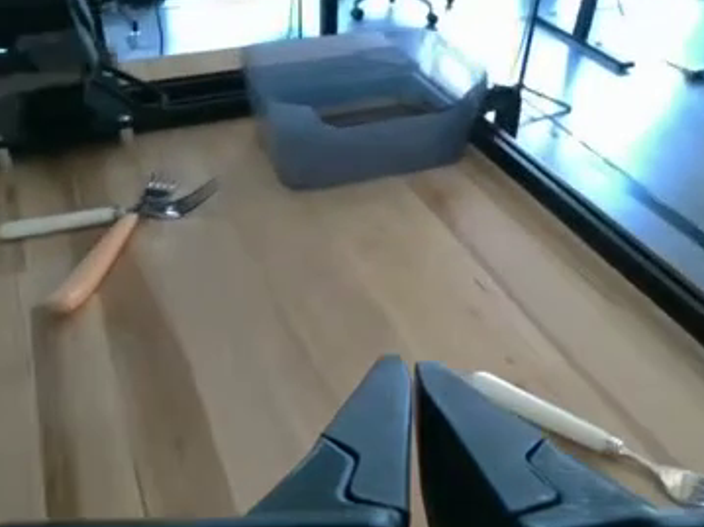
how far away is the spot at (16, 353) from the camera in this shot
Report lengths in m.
Roughly 0.397 m from the viewpoint.

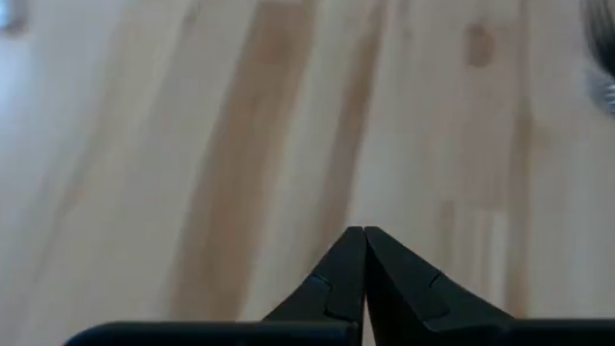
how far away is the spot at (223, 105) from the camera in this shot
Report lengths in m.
Roughly 0.236 m from the viewpoint.

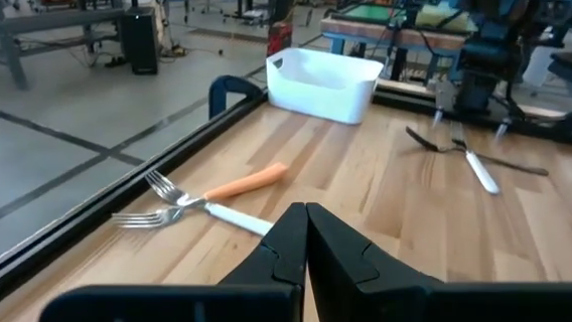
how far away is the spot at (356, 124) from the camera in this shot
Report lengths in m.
Roughly 0.576 m from the viewpoint.

